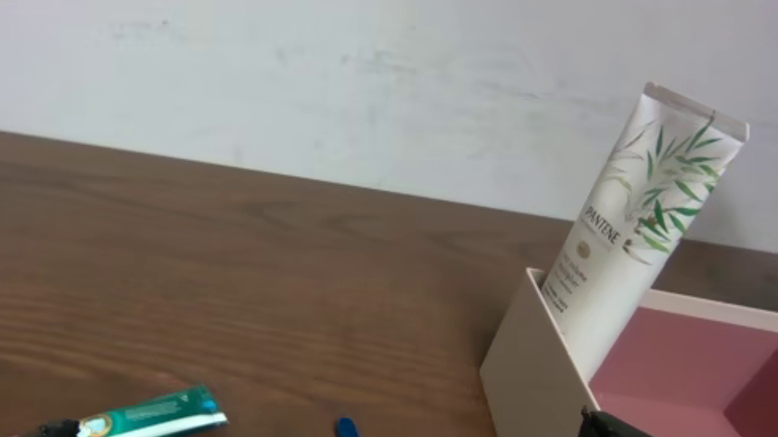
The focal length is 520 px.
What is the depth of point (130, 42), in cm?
52.6
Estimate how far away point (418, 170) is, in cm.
60.8
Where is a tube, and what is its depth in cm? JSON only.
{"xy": [680, 145], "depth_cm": 23.3}
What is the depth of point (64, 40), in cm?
52.4
